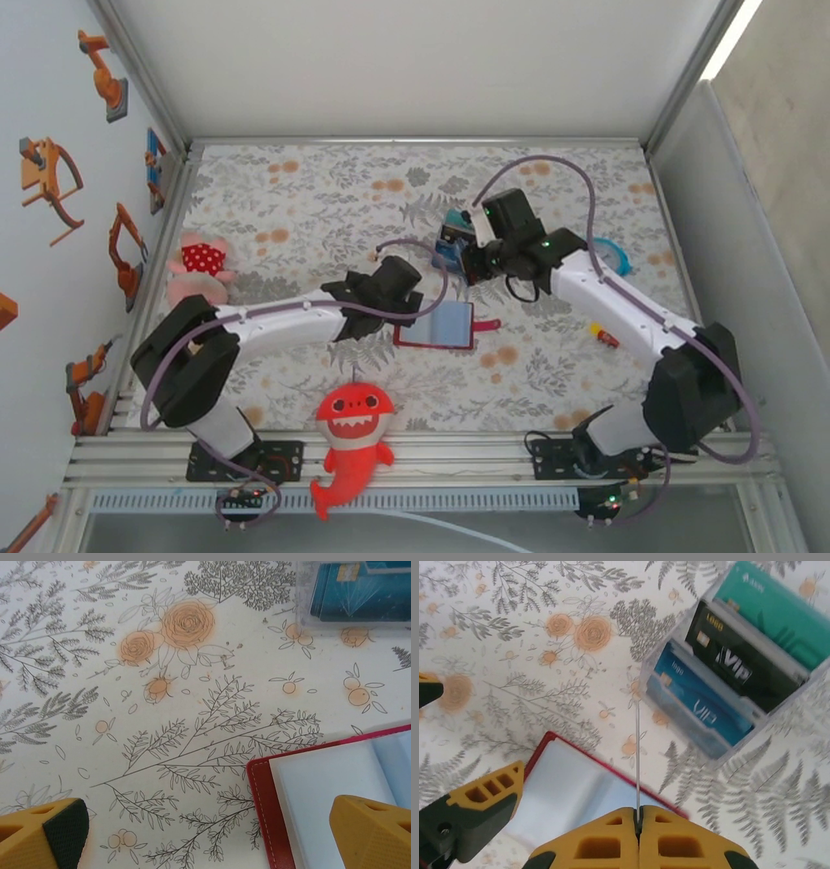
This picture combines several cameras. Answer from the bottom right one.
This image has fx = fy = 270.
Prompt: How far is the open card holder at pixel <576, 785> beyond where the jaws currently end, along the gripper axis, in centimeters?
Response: Roughly 13.1 centimeters.

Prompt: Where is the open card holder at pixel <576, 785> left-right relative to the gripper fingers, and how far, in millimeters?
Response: From here, 59 millimeters left.

